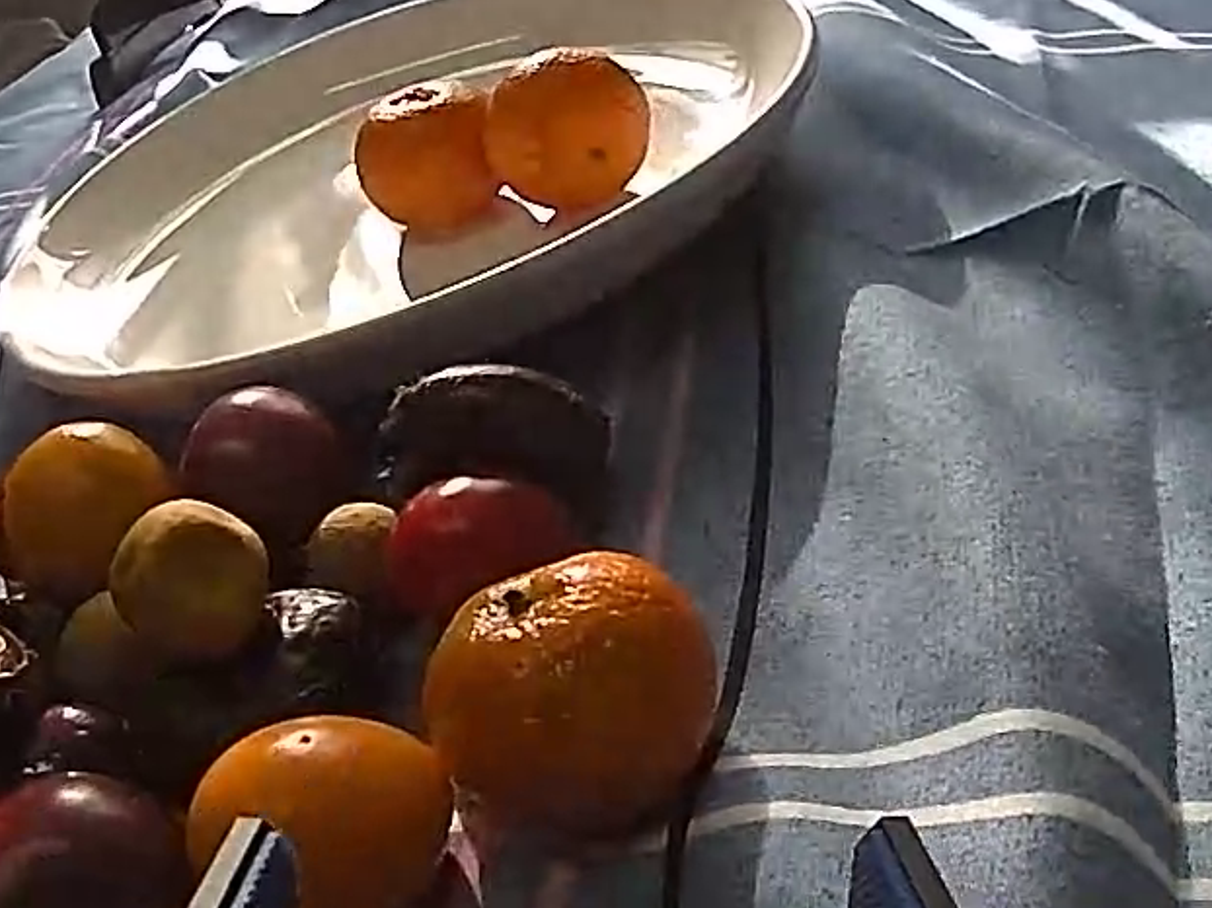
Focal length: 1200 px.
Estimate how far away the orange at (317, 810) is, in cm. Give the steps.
Physical span ≈ 3.5 cm
Endpoints: (239, 738), (419, 905)
Span in the image = sqrt((419 - 239)^2 + (905 - 738)^2) = 246 px
Distance from the camera = focal length * physical span / span in the image = 1200 * 3.5 / 246 = 17.1 cm
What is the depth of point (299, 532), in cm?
22.6
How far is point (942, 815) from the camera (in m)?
0.147
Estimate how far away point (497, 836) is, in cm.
17.8
